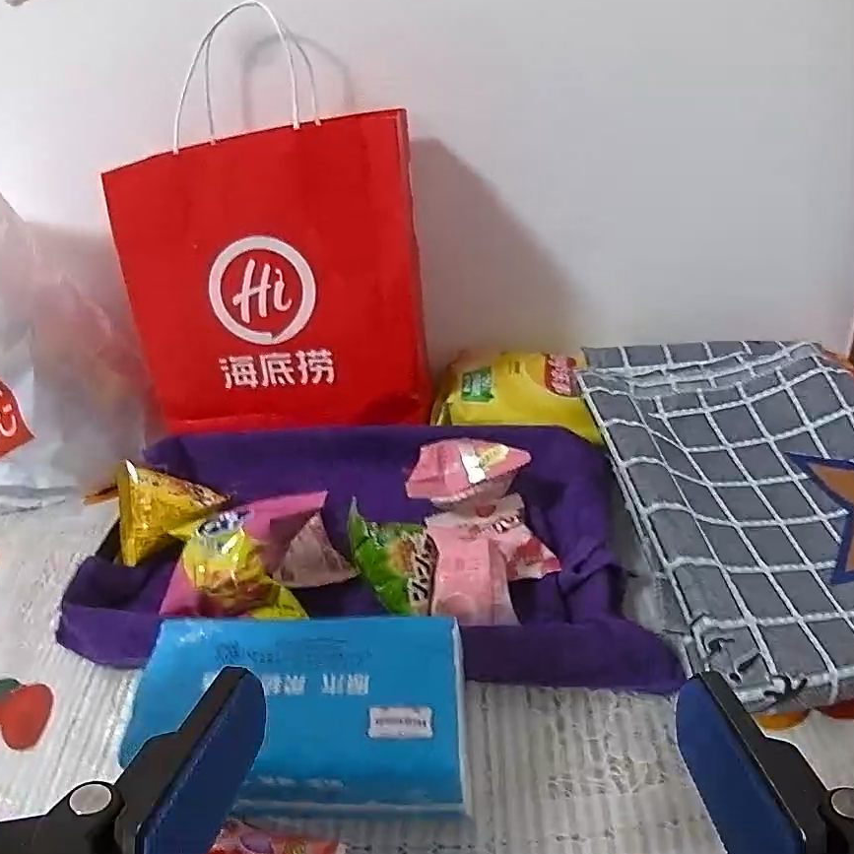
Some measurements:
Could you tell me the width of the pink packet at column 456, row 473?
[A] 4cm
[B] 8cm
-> [A] 4cm
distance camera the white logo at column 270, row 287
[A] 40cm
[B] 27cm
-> [A] 40cm
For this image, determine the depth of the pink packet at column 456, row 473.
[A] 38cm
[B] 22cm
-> [A] 38cm
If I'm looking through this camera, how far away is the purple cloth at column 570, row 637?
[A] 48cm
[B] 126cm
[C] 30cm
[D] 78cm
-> [C] 30cm
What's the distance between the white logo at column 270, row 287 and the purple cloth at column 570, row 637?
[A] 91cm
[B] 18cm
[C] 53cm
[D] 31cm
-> [D] 31cm
